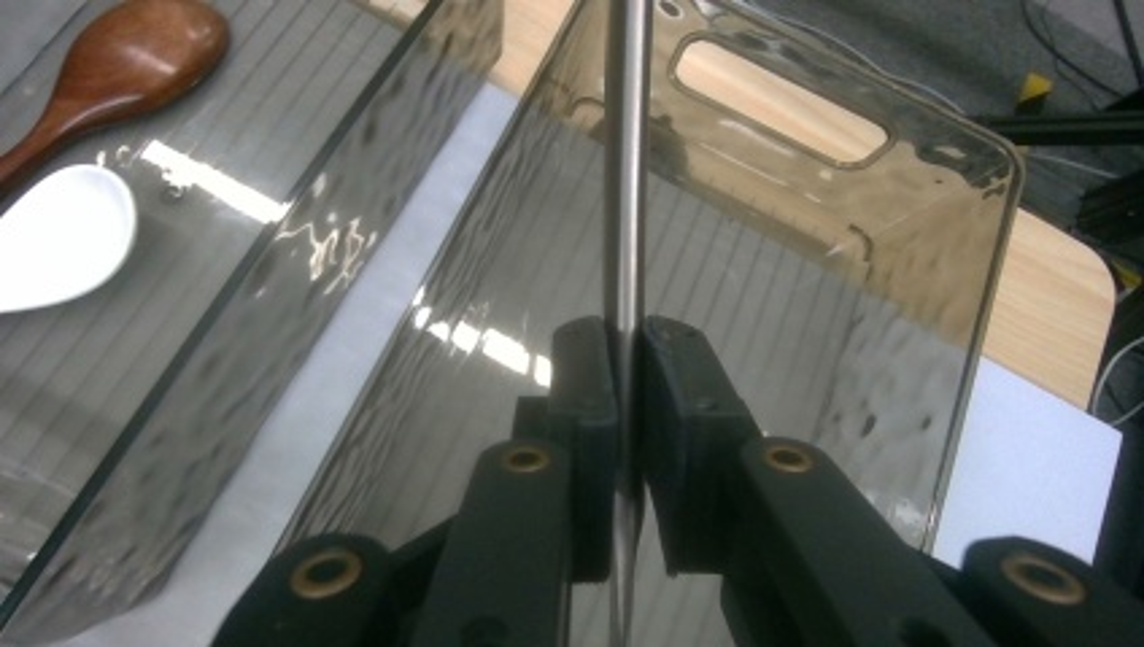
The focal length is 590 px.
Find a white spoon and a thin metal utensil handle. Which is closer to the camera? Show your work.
White spoon: pixel (55, 235), depth ≈ 19.4 cm
Thin metal utensil handle: pixel (621, 163), depth ≈ 9.1 cm
Comparison: 9.1 < 19.4
Answer: thin metal utensil handle
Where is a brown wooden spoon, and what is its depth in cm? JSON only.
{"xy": [117, 66], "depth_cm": 21.3}
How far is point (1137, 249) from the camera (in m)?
1.013
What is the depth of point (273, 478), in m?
0.207
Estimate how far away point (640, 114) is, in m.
0.091
